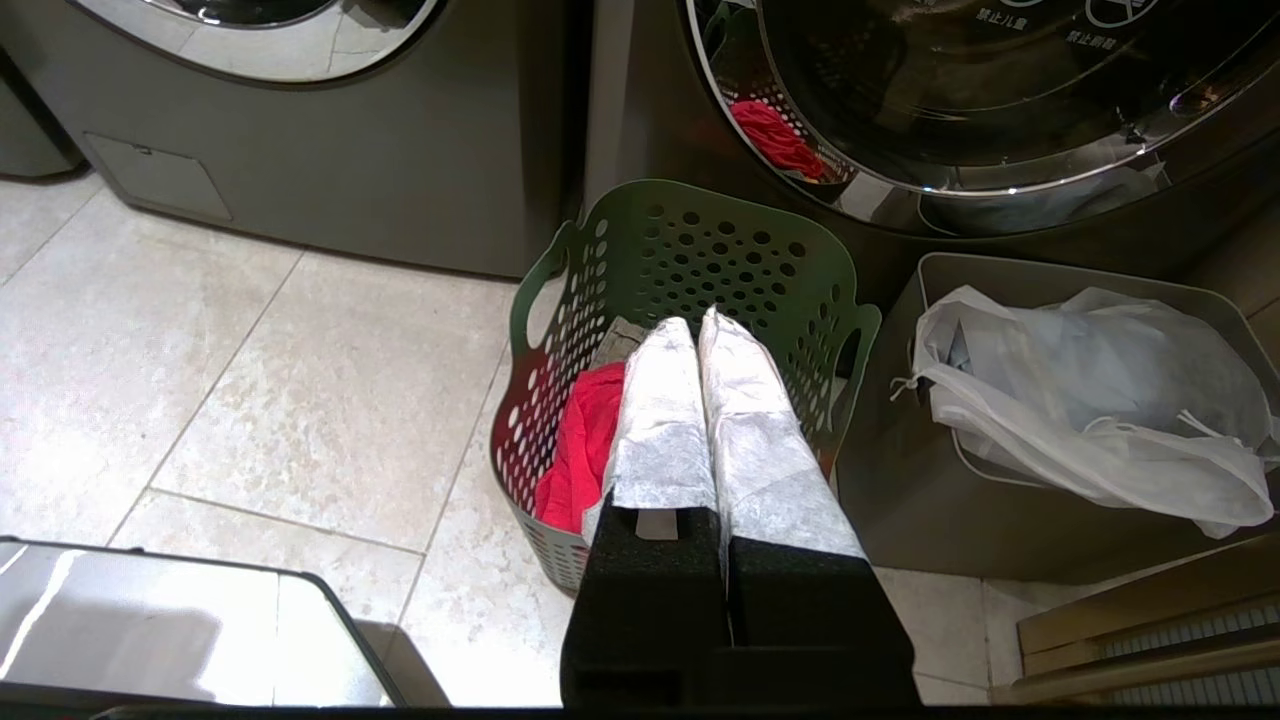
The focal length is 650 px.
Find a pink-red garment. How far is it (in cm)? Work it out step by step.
Position in the image: (762, 123)
Endpoints: (741, 101), (812, 179)
Apparent size = sqrt((812 - 741)^2 + (179 - 101)^2) = 105 px
True size: about 10.8 cm
Depth = focal length * true size / apparent size = 650 * 10.8 / 105 = 66.9 cm
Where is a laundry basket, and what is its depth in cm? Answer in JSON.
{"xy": [677, 251], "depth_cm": 72.6}
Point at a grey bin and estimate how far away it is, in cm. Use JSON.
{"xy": [944, 521], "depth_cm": 63.5}
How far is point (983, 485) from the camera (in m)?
0.553
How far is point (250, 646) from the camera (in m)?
0.442
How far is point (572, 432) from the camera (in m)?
0.670
